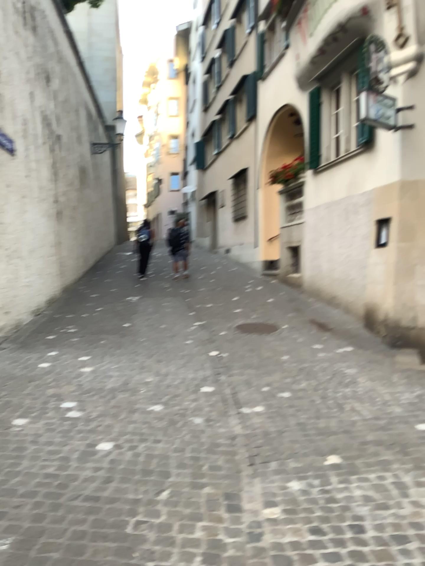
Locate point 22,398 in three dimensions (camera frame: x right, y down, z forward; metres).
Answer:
(-1.62, 1.04, 4.00)

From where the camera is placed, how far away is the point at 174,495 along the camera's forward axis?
8.48ft

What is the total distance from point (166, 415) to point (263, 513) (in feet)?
5.09

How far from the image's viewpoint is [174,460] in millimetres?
3025

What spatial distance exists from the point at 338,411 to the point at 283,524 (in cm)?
180

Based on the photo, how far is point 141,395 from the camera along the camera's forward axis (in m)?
4.32

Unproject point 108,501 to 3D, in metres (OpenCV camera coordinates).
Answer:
(-0.55, 1.19, 2.48)

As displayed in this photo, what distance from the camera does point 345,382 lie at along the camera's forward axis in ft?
15.9

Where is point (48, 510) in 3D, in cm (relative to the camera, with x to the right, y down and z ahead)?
(-82, 118, 236)

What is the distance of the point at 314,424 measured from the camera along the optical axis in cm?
370

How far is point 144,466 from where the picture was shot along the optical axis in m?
2.90

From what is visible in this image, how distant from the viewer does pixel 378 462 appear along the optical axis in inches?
119

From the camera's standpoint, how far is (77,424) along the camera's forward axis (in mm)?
3514

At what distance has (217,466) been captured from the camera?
117 inches
